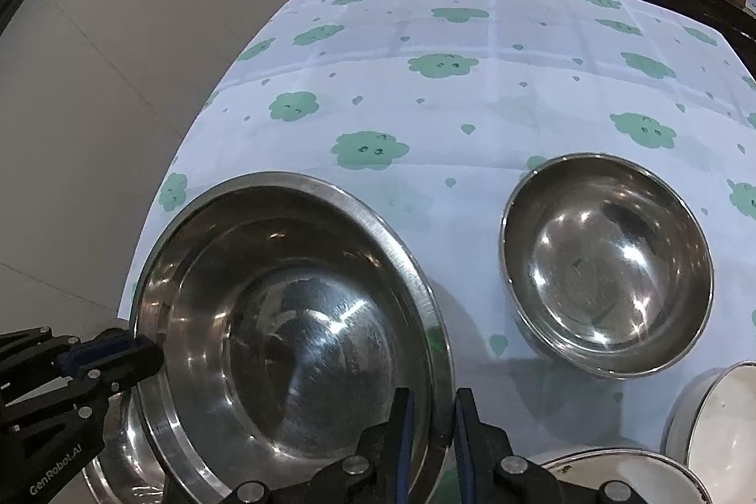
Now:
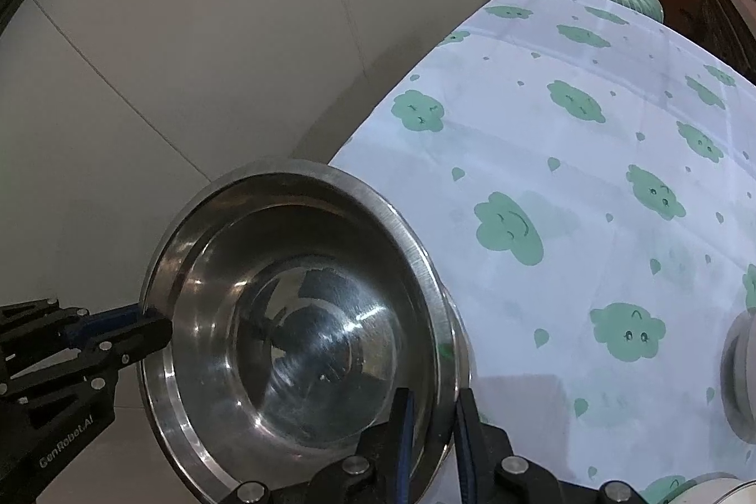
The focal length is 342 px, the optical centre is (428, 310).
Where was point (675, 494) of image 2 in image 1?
hidden
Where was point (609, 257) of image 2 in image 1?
hidden
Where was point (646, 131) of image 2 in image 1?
[365, 90]
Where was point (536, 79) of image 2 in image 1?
[260, 106]
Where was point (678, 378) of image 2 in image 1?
hidden
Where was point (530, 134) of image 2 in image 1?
[247, 164]
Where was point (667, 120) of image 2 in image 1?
[396, 65]
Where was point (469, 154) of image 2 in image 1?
hidden
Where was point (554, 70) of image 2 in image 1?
[279, 86]
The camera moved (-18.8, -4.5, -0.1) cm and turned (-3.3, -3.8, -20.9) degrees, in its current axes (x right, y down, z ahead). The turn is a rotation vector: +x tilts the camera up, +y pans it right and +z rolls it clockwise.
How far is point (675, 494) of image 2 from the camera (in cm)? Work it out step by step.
Match in image 1: hidden, so can't triangulate
Depth by eye ≈ 19.4 cm
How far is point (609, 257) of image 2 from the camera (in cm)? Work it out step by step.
Match in image 1: hidden, so can't triangulate
Depth by eye ≈ 24.3 cm
